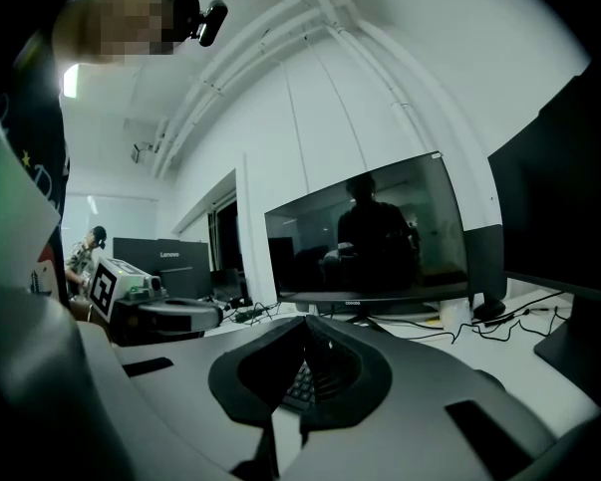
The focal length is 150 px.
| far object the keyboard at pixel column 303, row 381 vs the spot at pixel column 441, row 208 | the spot at pixel column 441, row 208 |
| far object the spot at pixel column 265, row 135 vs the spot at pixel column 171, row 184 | the spot at pixel column 171, row 184 |
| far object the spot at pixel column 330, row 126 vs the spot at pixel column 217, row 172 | the spot at pixel column 217, row 172 |
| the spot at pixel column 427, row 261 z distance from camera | 29.4cm |
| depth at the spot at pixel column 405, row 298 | 32.2cm |
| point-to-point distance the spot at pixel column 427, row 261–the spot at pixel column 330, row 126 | 77.1cm |
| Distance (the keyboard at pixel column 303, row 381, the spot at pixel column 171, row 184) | 335.5cm |
